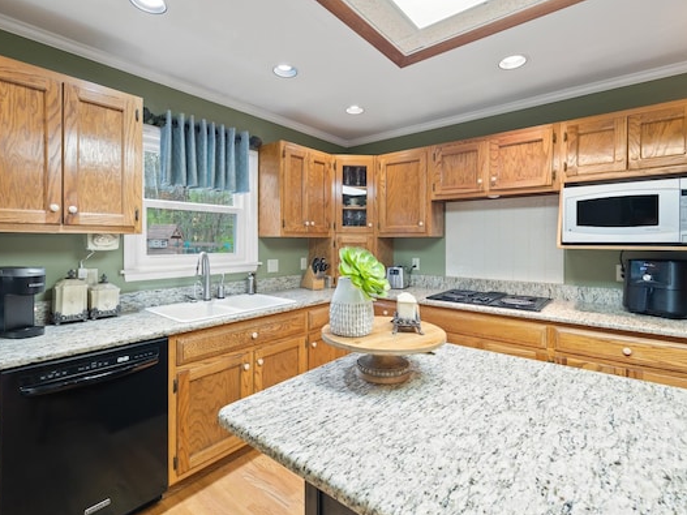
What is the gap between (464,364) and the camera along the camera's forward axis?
127 cm

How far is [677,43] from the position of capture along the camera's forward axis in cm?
204

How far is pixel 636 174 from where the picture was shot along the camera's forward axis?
87.2 inches

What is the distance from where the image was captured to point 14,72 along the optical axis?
158 cm

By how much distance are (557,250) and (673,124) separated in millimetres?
1023

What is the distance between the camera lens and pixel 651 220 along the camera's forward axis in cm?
215

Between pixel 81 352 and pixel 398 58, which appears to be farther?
pixel 398 58

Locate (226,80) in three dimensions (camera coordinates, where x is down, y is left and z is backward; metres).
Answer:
(-1.22, 0.81, -2.46)

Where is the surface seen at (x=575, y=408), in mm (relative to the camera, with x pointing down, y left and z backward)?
(389, -596, -940)

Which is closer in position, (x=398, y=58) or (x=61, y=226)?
(x=61, y=226)

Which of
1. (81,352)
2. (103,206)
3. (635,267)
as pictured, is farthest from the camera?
(635,267)

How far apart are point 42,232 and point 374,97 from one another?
2286 mm

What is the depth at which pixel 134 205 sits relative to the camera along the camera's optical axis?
1994 millimetres

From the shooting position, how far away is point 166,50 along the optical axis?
6.78 ft

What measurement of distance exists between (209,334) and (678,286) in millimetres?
2654

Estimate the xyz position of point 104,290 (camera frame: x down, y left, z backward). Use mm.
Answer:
(182, 1342, -2001)

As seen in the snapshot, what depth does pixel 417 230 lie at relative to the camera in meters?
3.16

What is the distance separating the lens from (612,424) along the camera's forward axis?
0.86 metres

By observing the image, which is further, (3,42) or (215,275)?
(215,275)

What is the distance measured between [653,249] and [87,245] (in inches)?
133

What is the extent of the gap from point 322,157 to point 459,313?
1757mm

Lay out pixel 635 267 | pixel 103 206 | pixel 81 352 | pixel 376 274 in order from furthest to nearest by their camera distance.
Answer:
pixel 635 267
pixel 103 206
pixel 81 352
pixel 376 274

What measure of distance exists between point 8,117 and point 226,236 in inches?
59.9
